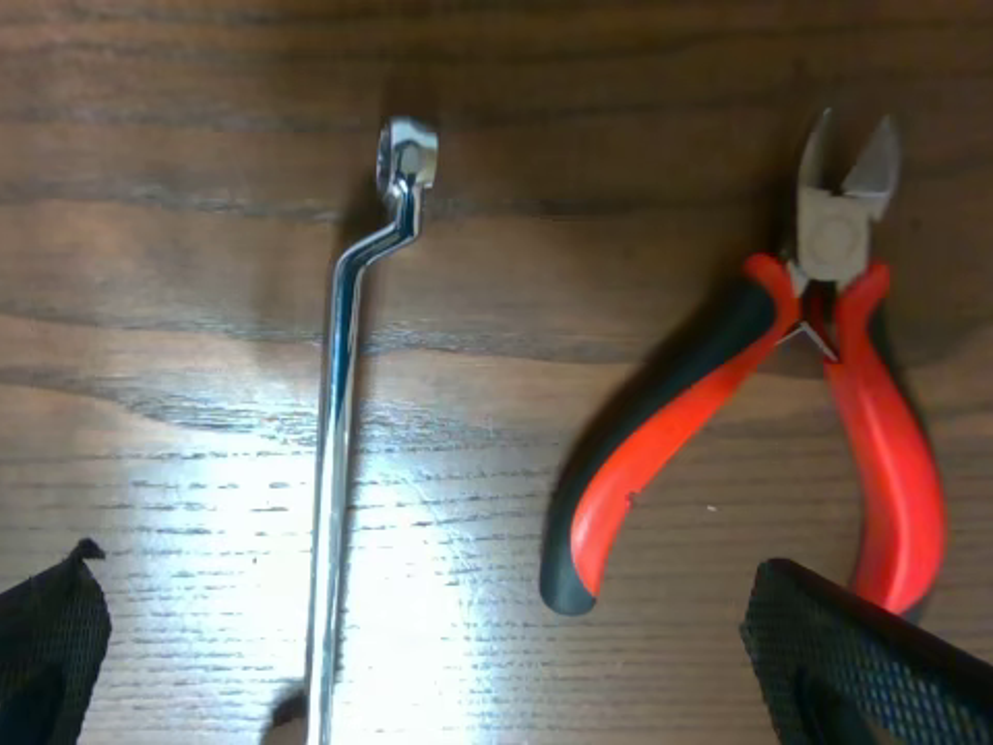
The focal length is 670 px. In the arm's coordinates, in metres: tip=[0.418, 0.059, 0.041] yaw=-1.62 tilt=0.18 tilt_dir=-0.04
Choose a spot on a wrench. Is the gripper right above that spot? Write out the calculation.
Wrench: pixel (340, 414)
Where the gripper would land: (421, 472)
Gap right in the image ~ -0.017 m
Gap up in the image ~ 0.014 m
Image right, in the arm's axes = (cos(yaw), sin(yaw)) = (cos(-1.62), sin(-1.62)) = (-0.049, -0.999)
Image up, in the arm's axes = (-sin(yaw), cos(yaw)) = (0.999, -0.049)
Move = gap right * image right + gap up * image up = -0.017 * (-0.049, -0.999) + 0.014 * (0.999, -0.049) = (0.015, 0.016) m
New position = tip + move = (0.418, 0.059) + (0.015, 0.016) = (0.433, 0.075) m
Length of the move = sqrt(0.015**2 + 0.016**2) = 0.022 m
Lined up (within 0.02 m)? 0.022 >= 0.02, so no
